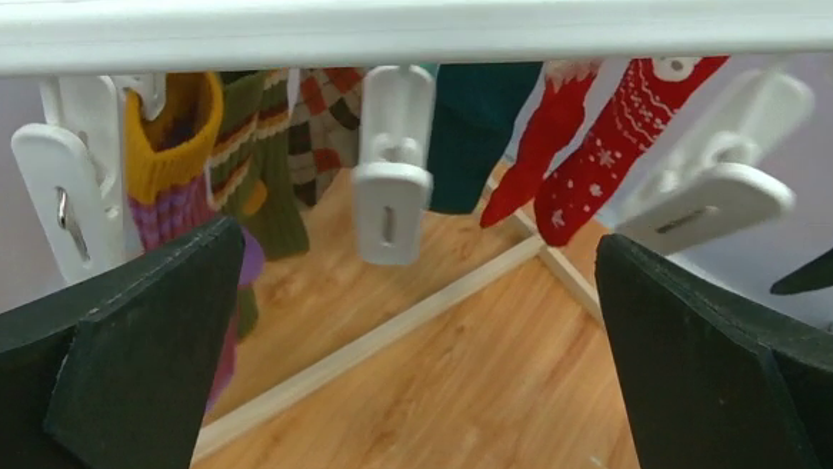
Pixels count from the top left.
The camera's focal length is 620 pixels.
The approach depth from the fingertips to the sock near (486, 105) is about 289 millimeters.
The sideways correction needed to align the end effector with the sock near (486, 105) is 51 millimeters to the right.
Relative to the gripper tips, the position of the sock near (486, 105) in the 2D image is higher.
